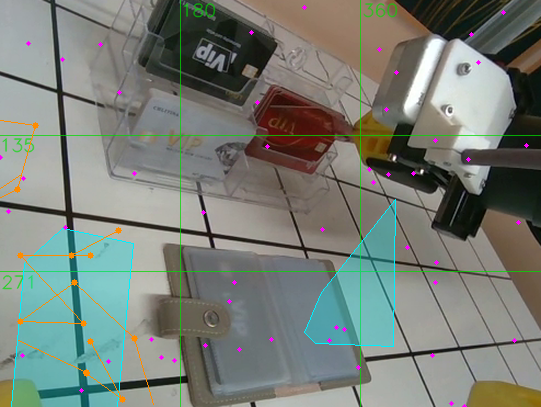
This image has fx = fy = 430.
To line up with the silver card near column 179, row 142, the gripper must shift left.
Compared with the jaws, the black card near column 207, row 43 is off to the left.
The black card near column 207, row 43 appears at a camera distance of 11.2 inches.
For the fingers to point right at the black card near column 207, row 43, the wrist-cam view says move up.
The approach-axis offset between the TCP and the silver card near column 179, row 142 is 8.7 inches.
